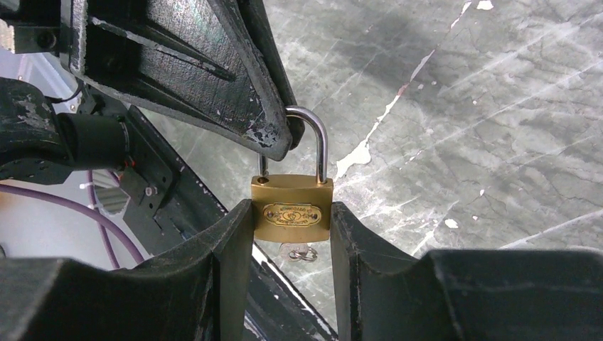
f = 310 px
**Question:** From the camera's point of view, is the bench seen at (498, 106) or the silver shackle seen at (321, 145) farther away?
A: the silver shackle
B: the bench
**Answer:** B

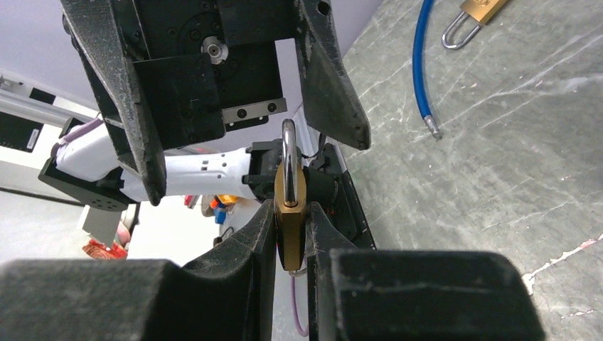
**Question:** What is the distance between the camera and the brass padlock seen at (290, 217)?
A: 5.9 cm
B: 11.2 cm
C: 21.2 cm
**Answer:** B

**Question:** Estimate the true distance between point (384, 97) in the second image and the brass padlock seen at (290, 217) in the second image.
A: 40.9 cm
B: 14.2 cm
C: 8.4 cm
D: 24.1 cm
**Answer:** A

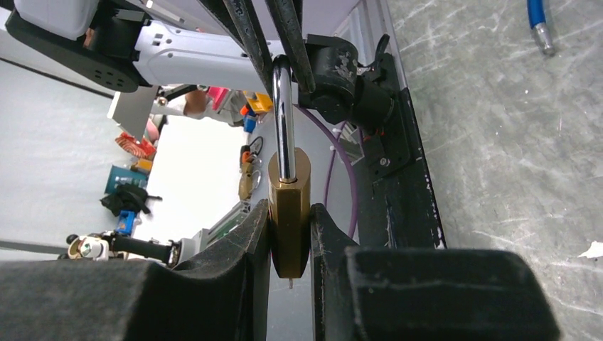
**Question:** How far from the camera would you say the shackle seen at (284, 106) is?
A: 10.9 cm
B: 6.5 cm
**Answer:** A

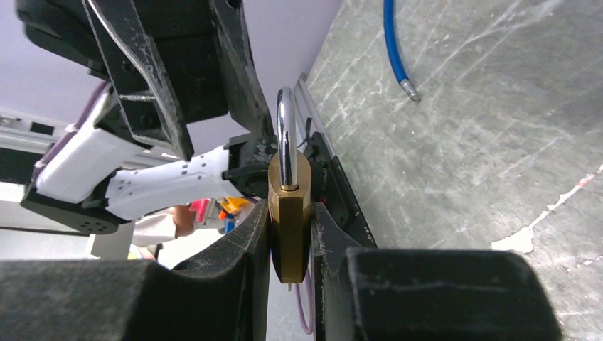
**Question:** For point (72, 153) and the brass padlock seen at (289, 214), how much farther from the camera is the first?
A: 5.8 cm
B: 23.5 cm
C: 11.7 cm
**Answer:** B

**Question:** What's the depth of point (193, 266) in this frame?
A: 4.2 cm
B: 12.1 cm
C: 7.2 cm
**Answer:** C

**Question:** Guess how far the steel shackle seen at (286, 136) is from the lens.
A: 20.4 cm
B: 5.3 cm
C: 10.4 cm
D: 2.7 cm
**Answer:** C

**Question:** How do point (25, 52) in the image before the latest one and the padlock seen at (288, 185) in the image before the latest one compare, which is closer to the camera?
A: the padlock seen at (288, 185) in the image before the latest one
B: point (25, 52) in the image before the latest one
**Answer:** A

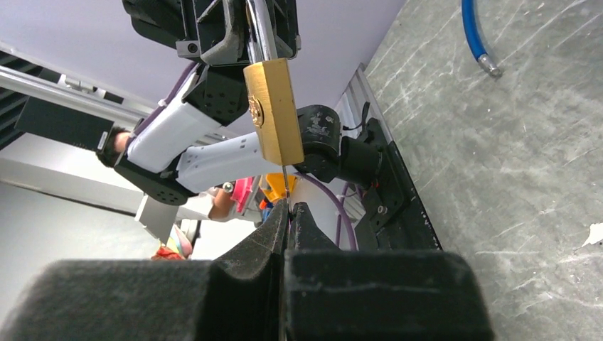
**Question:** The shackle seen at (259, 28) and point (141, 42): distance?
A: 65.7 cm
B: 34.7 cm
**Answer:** A

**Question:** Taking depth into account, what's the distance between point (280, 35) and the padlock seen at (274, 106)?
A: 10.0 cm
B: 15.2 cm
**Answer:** A

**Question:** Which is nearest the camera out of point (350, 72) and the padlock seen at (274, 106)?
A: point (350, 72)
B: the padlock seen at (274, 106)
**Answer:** B

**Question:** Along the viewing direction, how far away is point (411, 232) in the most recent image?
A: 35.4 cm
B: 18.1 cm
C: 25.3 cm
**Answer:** A

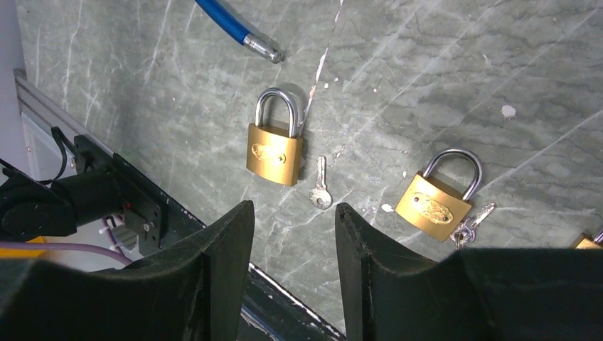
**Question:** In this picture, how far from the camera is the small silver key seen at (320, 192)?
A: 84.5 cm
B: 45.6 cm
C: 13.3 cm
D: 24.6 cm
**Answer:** D

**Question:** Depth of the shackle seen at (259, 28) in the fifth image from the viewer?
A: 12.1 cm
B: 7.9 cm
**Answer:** A

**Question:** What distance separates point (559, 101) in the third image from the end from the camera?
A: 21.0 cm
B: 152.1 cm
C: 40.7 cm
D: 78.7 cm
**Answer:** A

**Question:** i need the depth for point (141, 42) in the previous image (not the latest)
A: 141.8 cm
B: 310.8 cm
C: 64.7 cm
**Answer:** C

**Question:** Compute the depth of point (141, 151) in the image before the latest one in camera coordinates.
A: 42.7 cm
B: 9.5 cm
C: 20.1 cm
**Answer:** A

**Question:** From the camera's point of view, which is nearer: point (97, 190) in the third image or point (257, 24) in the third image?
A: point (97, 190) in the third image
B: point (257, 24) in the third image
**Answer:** B

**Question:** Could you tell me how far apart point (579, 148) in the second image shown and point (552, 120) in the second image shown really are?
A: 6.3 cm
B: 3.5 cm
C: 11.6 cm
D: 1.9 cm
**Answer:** B

